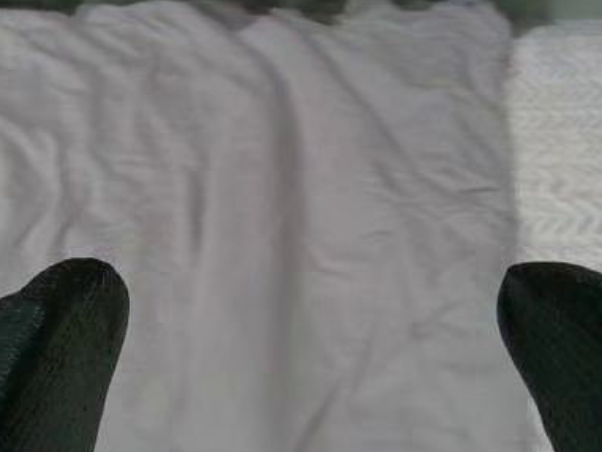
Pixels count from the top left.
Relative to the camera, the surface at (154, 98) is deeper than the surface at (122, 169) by thirteen centimetres.
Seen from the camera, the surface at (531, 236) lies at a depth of fifty-nine centimetres.
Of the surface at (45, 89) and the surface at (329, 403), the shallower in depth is the surface at (329, 403).
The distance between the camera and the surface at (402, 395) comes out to forty-three centimetres.
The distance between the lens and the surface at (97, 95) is eighty-four centimetres.
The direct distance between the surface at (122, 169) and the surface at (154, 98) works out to seventeen centimetres.
